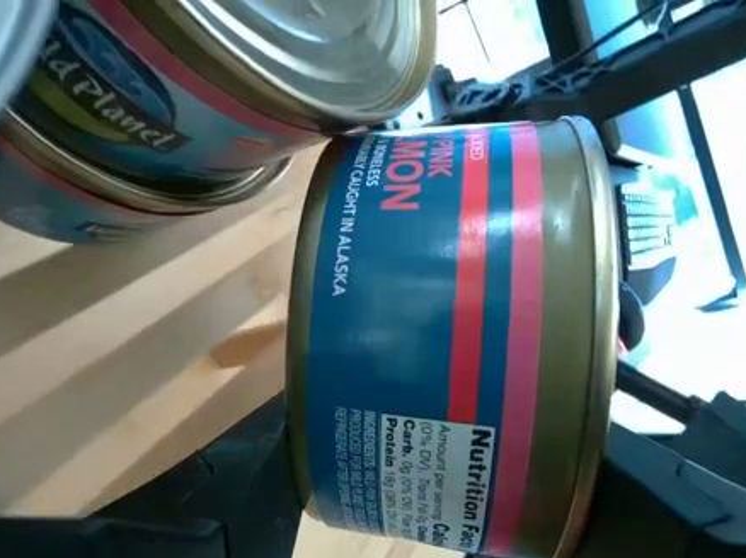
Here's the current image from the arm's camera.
Q: Work out how far left or right the salmon can at pixel x=453, y=303 is from the claw.
A: 0.1 in to the right
Q: which direction should the robot hand go, and how much, to face the tin at pixel x=188, y=87 straight on
1. 1.3 in to the left; 2.3 in up
2. 1.3 in to the right; 2.3 in down
3. 1.3 in to the left; 2.3 in down
4. 1.3 in to the right; 2.3 in up
A: 1
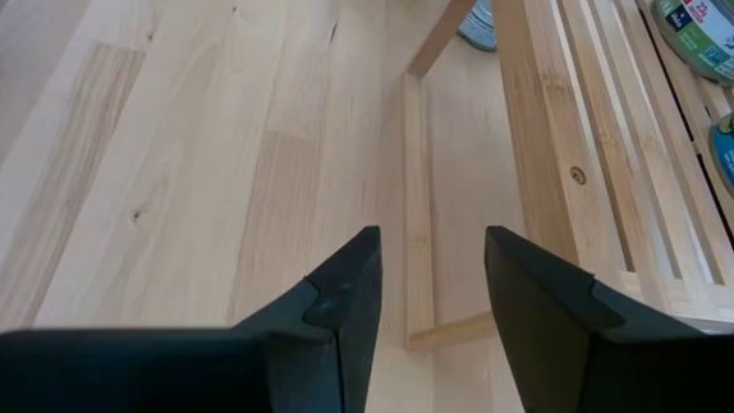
Q: Work out how far left or right the can at pixel x=710, y=40 is from the claw.
1. 7.1 in to the left
2. 7.1 in to the right
A: 2
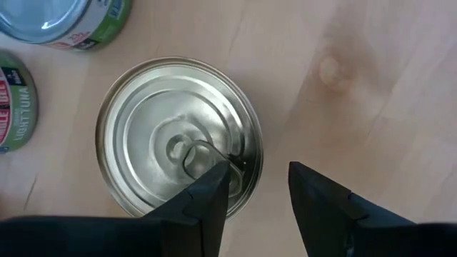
Q: Work out how far left or right the shiny-topped tin at pixel x=178, y=122 is from the claw.
1. 1.3 in to the left
2. 1.3 in to the right
A: 1
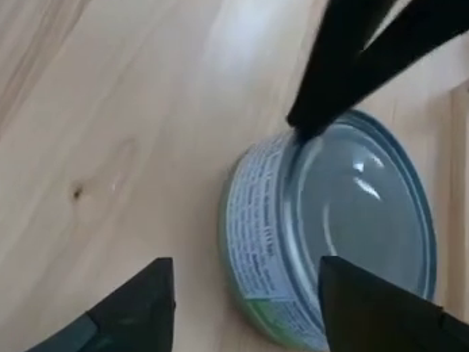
Q: Work out how far left or right the can at pixel x=323, y=198 is from the claw.
1. 1.2 in to the right
2. 1.2 in to the left
A: 1
